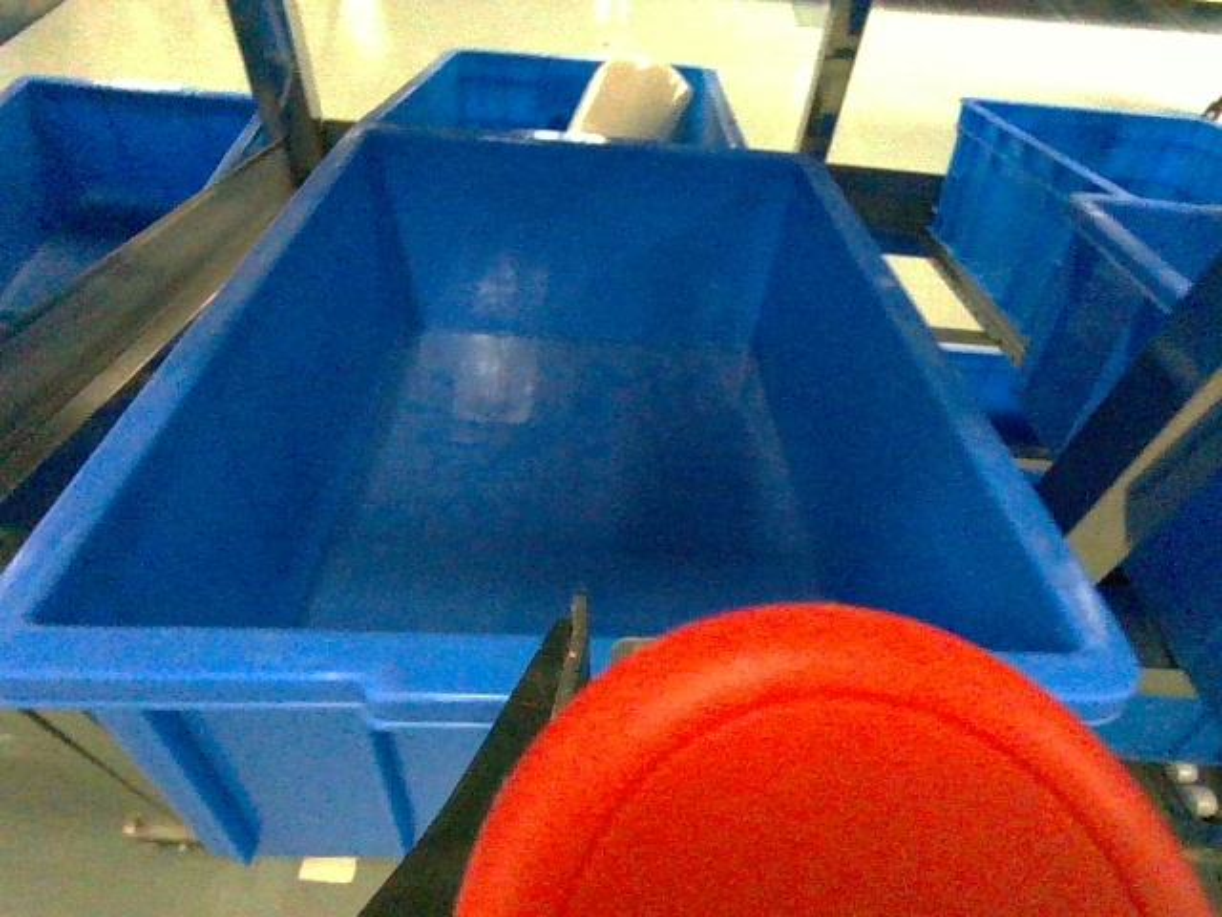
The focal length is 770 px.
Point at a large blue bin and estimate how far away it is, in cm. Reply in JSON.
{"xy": [503, 377], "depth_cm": 62.8}
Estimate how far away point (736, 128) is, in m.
0.738
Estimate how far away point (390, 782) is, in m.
0.271
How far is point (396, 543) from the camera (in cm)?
48.5
